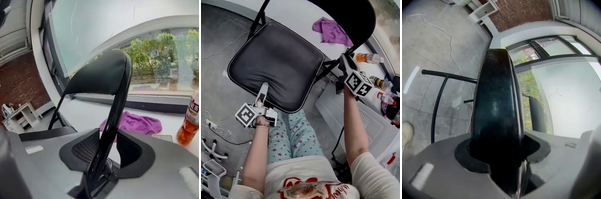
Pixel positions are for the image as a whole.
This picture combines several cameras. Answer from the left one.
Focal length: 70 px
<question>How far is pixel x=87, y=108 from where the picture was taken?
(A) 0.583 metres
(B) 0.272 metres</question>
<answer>(A) 0.583 metres</answer>
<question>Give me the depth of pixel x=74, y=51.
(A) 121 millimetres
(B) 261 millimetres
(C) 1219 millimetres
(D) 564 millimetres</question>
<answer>(D) 564 millimetres</answer>
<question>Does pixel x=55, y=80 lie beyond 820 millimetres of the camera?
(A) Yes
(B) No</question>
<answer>(A) Yes</answer>
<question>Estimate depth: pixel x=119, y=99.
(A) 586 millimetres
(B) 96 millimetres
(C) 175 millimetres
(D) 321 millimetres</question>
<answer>(B) 96 millimetres</answer>
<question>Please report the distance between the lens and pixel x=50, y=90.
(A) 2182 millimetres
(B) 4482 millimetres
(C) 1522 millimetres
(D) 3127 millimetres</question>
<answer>(C) 1522 millimetres</answer>
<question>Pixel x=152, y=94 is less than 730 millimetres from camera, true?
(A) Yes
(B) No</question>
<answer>(A) Yes</answer>
